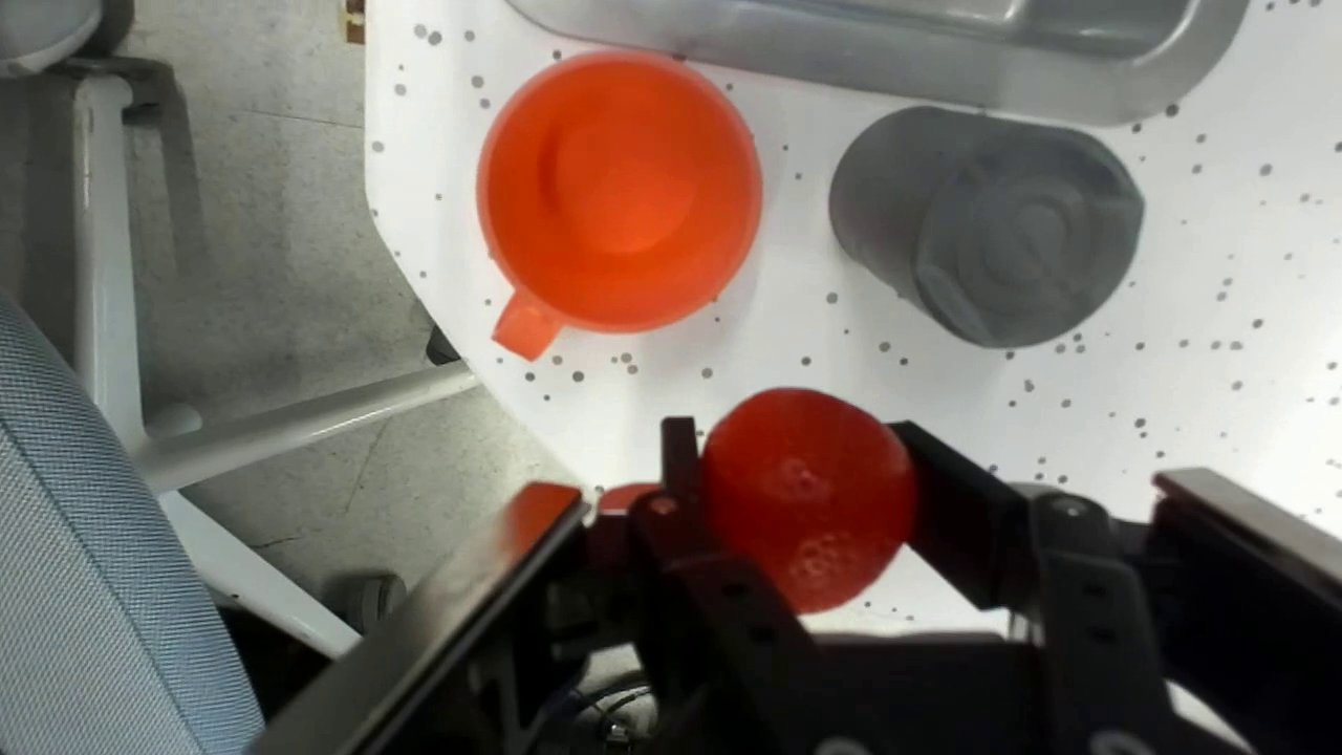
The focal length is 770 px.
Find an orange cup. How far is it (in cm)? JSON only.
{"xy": [629, 189], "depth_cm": 19.3}
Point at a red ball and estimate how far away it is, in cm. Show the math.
Location: (805, 502)
Edges: (729, 413), (889, 564)
Apparent span = √((889 − 729)² + (564 − 413)²) = 220 px
Real span ≈ 4.0 cm
Depth = focal length × real span ÷ apparent span = 770 × 4.0 ÷ 220 = 14.0 cm
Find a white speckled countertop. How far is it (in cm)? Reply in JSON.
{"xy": [1206, 346], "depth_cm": 22.4}
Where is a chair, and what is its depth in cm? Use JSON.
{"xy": [93, 546], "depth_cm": 35.2}
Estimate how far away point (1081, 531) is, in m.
0.112
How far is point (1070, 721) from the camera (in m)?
0.070
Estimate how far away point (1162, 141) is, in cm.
19.9
